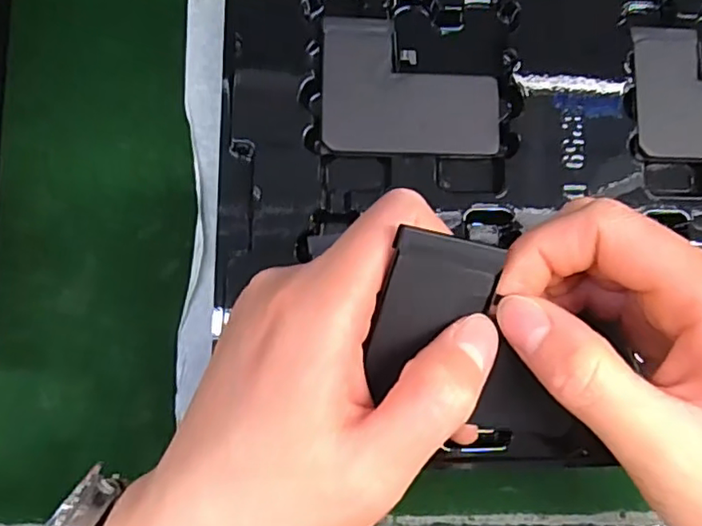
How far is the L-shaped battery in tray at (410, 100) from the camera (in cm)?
26.0
